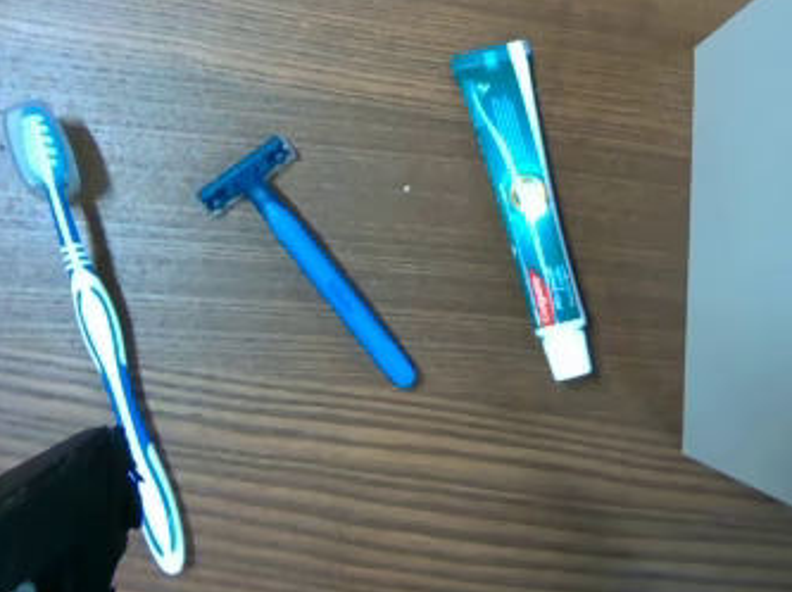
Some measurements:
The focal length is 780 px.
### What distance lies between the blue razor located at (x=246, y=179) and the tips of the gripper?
23.8 cm, roughly.

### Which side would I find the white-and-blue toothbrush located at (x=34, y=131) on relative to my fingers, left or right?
Should be left.

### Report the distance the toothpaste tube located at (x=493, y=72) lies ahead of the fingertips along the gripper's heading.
Estimated 25.2 cm.

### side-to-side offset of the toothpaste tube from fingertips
Just about 0.6 cm left.

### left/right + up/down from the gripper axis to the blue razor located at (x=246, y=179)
Move 10.3 cm left and 5.7 cm down.

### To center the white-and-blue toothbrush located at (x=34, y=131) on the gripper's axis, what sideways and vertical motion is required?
Move 17.6 cm left and 3.2 cm down.

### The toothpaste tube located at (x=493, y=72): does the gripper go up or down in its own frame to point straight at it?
Shift down.

